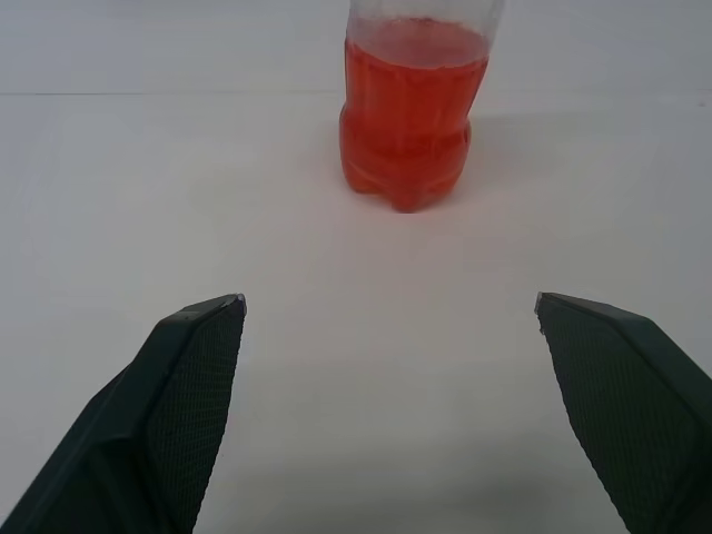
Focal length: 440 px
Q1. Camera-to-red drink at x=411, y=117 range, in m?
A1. 0.181 meters

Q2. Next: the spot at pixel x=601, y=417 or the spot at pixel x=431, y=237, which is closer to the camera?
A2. the spot at pixel x=601, y=417

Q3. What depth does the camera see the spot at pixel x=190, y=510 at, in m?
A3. 0.070 meters

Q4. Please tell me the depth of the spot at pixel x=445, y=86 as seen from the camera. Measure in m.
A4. 0.172 meters

